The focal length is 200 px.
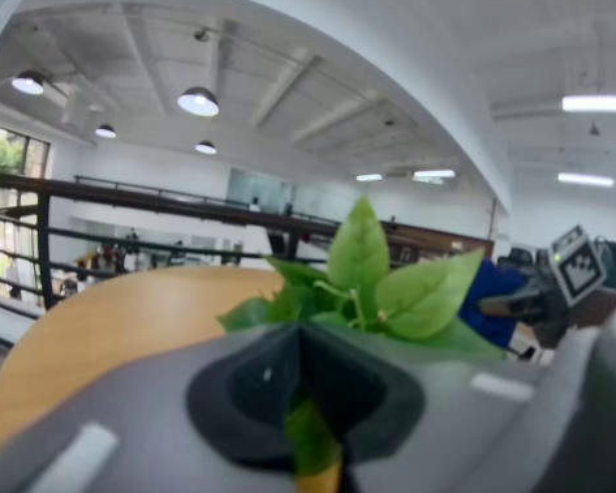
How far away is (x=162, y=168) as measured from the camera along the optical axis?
15.353ft

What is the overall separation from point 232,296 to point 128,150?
6704 millimetres

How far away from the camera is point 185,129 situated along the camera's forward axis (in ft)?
15.276

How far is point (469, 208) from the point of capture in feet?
15.831

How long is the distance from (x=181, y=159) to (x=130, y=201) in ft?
18.726

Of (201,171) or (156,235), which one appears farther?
(156,235)

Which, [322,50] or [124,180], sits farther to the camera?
[124,180]

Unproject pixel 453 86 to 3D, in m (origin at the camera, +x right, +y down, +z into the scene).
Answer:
(1.720, -1.760, 1.534)

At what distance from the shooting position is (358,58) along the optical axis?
950 mm

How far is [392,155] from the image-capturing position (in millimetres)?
5397

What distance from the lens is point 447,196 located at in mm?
5338

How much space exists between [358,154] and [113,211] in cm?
801.8

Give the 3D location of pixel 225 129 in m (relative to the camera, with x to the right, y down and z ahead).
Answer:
(-2.580, -3.660, 5.224)

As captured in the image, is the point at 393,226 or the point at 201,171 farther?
the point at 393,226

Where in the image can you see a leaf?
(308, 437)

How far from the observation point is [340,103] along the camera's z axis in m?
3.663

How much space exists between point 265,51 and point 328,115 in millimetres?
2242

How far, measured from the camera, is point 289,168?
6.622 m
